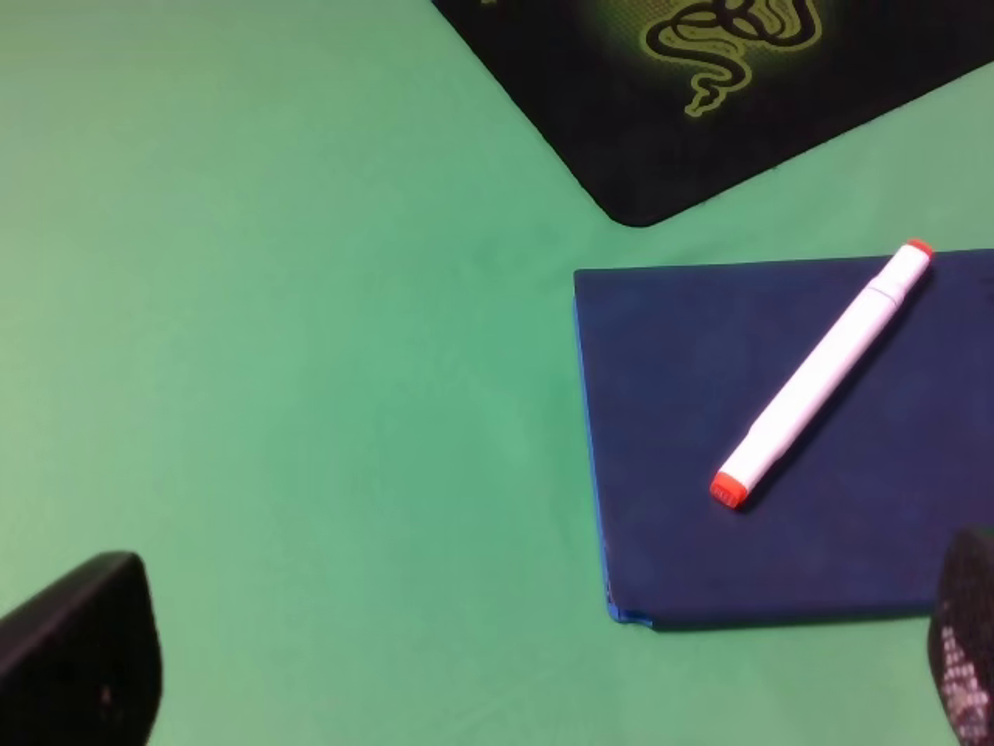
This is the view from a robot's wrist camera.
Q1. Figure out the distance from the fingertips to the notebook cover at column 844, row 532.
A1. roughly 0.270 m

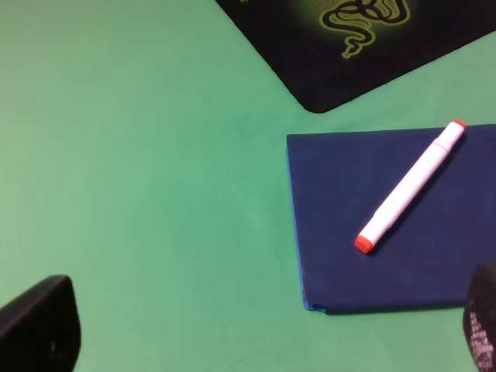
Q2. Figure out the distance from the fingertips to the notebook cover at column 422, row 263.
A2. roughly 0.271 m

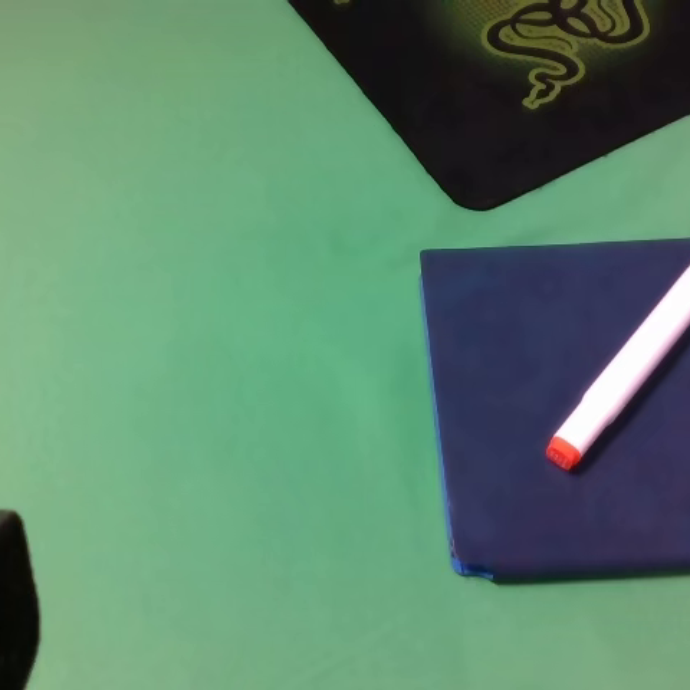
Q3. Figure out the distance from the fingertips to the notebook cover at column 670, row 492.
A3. roughly 0.271 m

